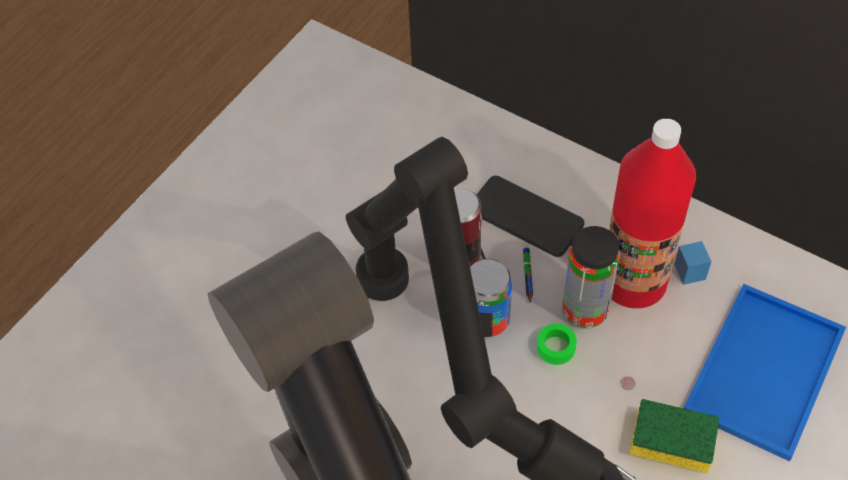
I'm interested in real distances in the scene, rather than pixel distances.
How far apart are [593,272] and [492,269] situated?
4.98 inches

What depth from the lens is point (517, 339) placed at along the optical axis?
150.1cm

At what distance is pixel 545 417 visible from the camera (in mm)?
1438

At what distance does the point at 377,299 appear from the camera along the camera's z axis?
5.030ft

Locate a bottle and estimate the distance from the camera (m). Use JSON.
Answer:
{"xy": [650, 215], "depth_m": 1.351}

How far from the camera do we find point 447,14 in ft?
6.861

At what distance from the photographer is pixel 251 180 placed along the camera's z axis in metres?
1.659

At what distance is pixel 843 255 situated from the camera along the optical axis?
77.00 inches

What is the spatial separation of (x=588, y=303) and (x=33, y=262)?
1664mm

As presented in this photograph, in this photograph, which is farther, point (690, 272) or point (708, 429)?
point (690, 272)

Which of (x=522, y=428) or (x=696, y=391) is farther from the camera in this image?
(x=696, y=391)

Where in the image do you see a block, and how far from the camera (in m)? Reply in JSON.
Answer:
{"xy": [692, 262], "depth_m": 1.507}

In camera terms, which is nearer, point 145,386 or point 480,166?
point 145,386

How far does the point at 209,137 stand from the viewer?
1706 millimetres

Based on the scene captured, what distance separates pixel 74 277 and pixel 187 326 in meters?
0.181

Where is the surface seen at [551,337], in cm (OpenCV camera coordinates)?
(16.4, 12.5, 150.1)

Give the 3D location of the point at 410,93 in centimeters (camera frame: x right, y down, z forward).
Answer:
(-2.0, -21.9, 174.3)

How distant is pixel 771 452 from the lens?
1.401m

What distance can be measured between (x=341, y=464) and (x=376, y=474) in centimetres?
3.5
